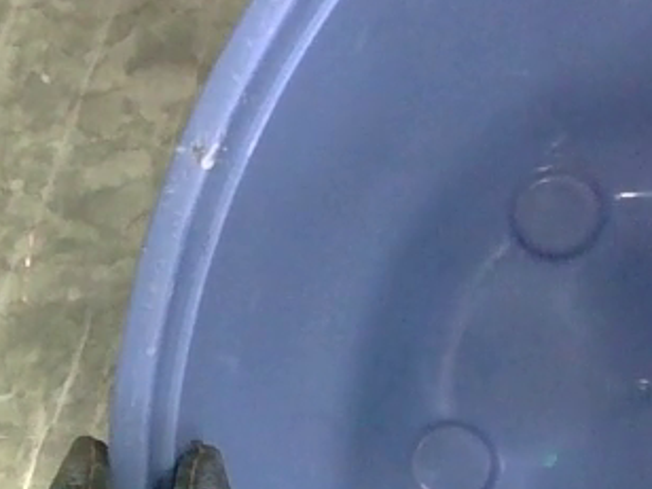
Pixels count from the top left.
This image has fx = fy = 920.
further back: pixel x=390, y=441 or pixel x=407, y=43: Pixel x=390, y=441.
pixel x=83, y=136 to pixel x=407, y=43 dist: 14.9 cm.
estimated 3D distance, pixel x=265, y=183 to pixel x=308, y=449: 5.2 cm.
